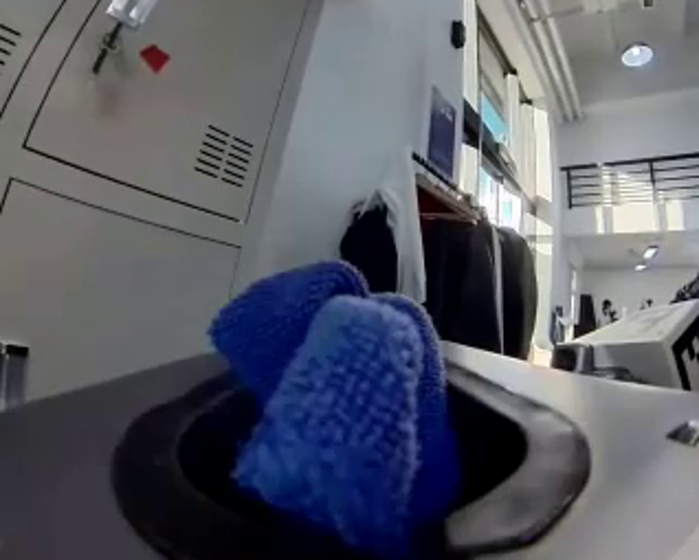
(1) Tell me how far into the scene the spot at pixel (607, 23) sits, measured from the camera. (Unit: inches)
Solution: about 124.7 inches
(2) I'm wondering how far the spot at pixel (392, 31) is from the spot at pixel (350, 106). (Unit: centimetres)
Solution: about 57.5 centimetres
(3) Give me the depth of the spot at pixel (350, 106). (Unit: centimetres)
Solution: about 112.3 centimetres
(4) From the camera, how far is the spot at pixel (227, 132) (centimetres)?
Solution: about 36.4 centimetres
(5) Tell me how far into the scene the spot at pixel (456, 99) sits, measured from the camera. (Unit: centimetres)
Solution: about 179.0 centimetres
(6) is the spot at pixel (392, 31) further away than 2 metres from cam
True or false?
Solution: false
